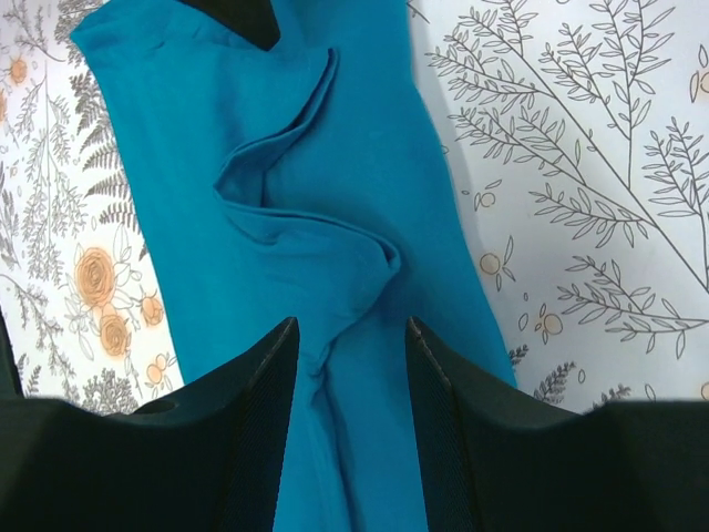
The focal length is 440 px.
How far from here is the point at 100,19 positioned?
25.6 centimetres

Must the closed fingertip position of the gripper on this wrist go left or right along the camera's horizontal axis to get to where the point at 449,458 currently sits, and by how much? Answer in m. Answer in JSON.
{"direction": "right", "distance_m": 0.018}

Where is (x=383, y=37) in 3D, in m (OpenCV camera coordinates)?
(0.012, -0.100, 0.184)

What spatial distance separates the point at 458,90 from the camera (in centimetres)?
18.4

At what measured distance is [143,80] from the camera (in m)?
0.244

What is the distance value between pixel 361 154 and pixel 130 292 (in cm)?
18.1

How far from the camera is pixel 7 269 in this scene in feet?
1.085

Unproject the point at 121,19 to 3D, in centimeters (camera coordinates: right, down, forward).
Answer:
(-13.5, -14.5, 24.8)

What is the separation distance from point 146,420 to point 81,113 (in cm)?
30.4

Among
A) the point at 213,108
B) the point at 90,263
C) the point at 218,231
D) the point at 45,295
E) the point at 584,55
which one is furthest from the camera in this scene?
the point at 45,295

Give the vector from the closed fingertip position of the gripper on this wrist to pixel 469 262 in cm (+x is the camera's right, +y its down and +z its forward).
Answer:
(4.7, -2.3, 2.3)

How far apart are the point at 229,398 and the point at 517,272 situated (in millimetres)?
133

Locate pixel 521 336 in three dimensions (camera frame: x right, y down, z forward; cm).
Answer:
(6.7, 2.6, 17.5)

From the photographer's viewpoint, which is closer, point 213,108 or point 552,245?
point 552,245

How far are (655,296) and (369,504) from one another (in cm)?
14.7

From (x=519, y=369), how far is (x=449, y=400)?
0.109 m

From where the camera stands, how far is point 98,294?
11.27 inches

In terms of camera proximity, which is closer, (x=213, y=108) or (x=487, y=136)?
(x=487, y=136)

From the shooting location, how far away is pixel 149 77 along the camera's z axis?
0.790 feet

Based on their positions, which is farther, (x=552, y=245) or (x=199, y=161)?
(x=199, y=161)

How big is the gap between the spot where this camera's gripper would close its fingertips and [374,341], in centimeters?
3.9

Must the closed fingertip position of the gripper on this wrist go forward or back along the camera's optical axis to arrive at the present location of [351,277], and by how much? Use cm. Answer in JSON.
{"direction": "forward", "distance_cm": 2.7}

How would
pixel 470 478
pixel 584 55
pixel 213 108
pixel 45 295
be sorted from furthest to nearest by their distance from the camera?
pixel 45 295
pixel 213 108
pixel 584 55
pixel 470 478

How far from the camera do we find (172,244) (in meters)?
0.247

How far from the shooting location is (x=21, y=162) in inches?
12.60

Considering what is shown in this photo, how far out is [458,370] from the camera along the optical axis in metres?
0.095

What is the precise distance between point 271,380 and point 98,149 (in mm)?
259
